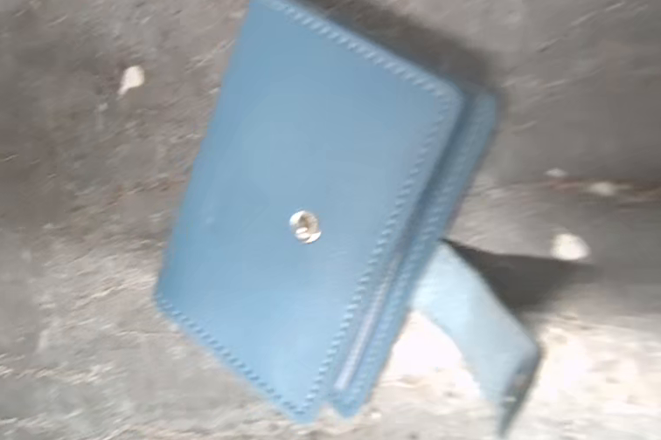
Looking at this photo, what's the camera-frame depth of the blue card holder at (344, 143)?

~6.6 in

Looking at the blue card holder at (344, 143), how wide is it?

~3.1 in

